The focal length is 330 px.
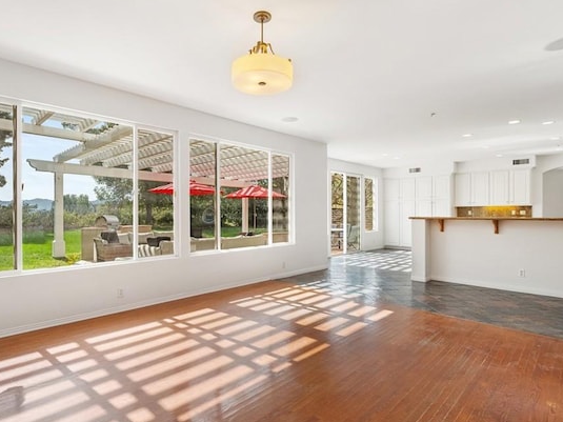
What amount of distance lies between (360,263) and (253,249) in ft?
11.3

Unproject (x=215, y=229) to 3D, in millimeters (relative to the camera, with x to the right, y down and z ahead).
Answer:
(-1174, 336, 5818)

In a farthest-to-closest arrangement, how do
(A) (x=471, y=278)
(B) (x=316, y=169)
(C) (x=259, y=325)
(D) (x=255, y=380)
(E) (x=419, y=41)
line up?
(B) (x=316, y=169)
(A) (x=471, y=278)
(C) (x=259, y=325)
(E) (x=419, y=41)
(D) (x=255, y=380)

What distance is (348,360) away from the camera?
306 centimetres

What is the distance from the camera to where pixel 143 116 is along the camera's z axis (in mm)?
4752

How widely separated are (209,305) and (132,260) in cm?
128

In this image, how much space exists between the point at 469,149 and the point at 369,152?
2.49m

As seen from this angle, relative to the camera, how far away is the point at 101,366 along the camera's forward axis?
9.32 feet

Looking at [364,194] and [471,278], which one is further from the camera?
[364,194]

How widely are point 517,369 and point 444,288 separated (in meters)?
3.11

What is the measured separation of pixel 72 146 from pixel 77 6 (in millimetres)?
2053

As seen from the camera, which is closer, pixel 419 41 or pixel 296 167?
pixel 419 41

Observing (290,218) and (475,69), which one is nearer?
(475,69)

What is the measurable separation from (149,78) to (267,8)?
6.70 ft

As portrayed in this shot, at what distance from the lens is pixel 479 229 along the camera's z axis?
6194 millimetres

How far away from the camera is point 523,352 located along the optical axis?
3328mm

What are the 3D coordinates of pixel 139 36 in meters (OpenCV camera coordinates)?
(-1.34, -1.64, 3.10)

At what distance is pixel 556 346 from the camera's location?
347cm

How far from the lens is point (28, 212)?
148 inches

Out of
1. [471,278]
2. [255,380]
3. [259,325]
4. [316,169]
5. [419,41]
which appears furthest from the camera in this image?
[316,169]

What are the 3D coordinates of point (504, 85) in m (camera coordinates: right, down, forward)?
(2.87, -1.62, 4.52)

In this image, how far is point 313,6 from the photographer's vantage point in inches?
107

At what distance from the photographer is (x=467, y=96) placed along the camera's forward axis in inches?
193
